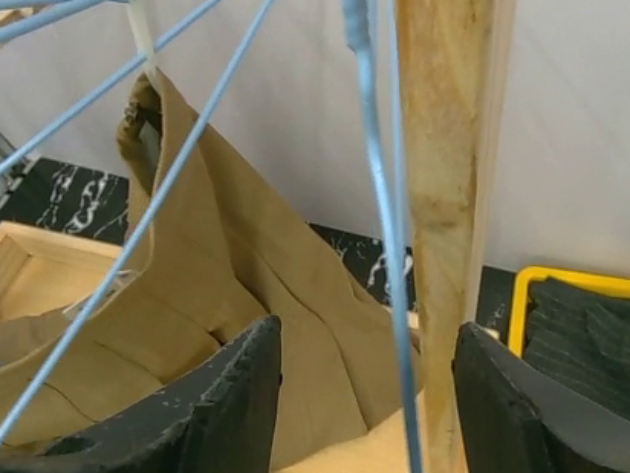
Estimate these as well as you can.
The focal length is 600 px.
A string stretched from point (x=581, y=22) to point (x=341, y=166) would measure 27.1 cm.
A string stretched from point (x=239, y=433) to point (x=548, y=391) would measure 5.2 cm.
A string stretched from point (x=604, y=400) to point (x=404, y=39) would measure 49.8 cm.
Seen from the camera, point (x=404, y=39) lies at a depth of 10.3 cm.
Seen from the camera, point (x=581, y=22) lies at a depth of 36.4 cm.
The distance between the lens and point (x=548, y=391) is 9.2 cm.
